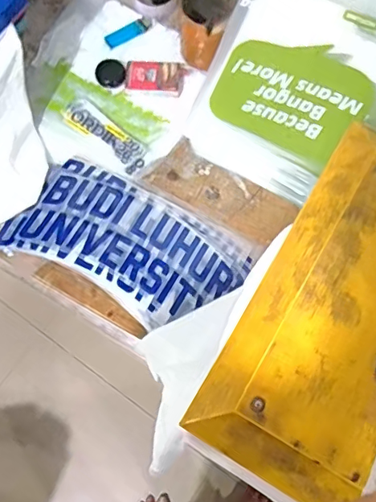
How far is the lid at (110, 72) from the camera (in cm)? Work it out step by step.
Endpoints: (94, 73), (126, 73)
Physical size ≈ 5.0 cm
Size in pixels = 126 - 94 = 32 px
Focal length ≈ 500 px
Distance from the camera = focal length * physical size / size in pixels = 500 * 5.0 / 32 = 78.1 cm
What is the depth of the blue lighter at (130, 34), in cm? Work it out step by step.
Endpoints: (106, 44), (150, 21)
Physical size ≈ 8.2 cm
Size in pixels = sqrt((150 - 106)^2 + (44 - 21)^2) = 50 px
Distance from the camera = focal length * physical size / size in pixels = 500 * 8.2 / 50 = 82.0 cm
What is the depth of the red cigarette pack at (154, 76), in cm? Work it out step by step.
Endpoints: (127, 65), (190, 73)
Physical size ≈ 9.9 cm
Size in pixels = sqrt((190 - 127)^2 + (73 - 65)^2) = 64 px
Distance from the camera = focal length * physical size / size in pixels = 500 * 9.9 / 64 = 77.3 cm
